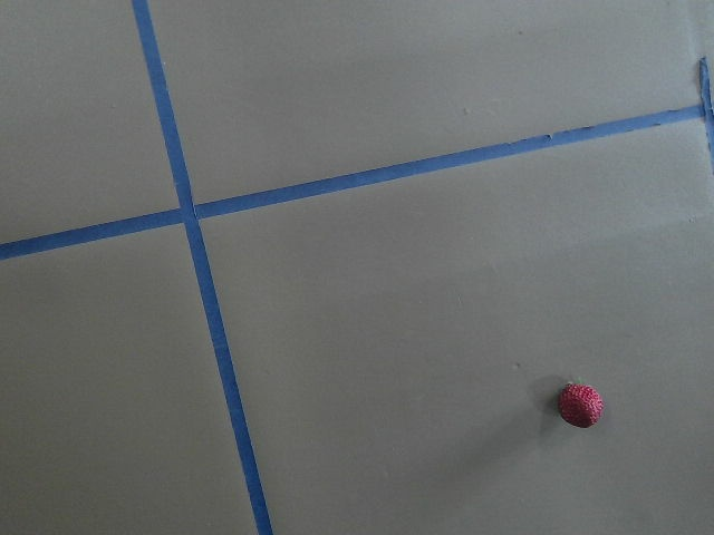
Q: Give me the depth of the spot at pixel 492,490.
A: 38.6 centimetres
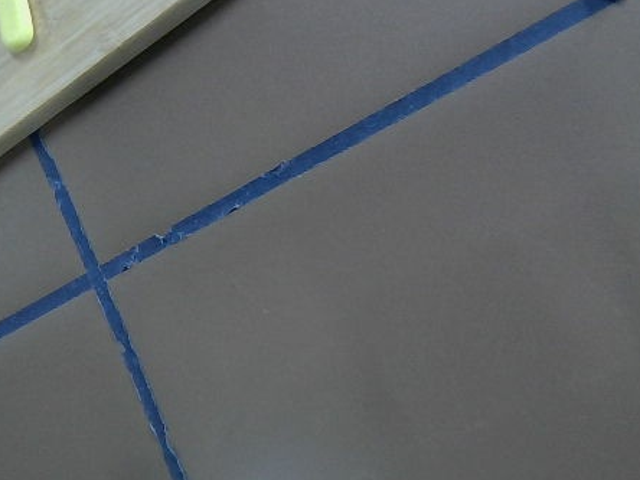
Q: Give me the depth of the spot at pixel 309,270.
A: 35.7 centimetres
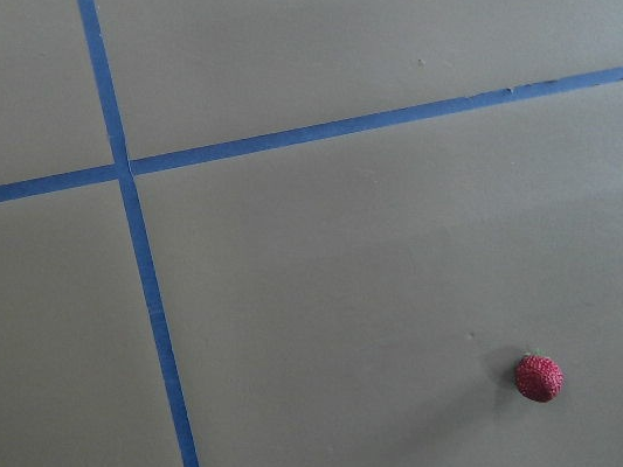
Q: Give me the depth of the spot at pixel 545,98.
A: 38.6 centimetres
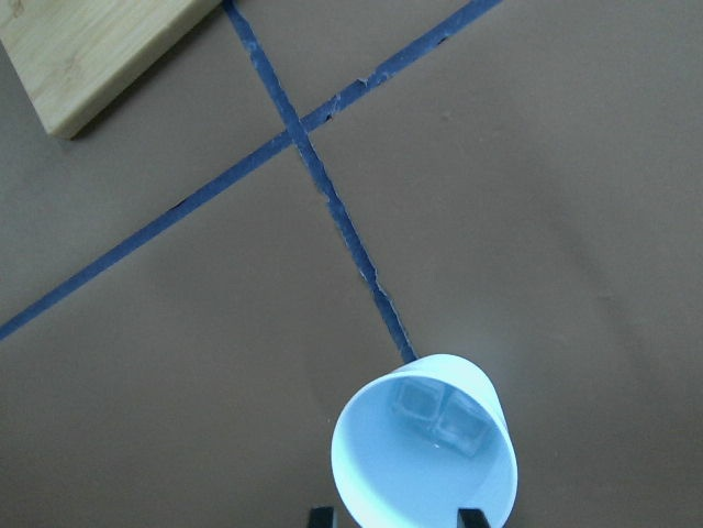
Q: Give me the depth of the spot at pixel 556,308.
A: 26.7 centimetres
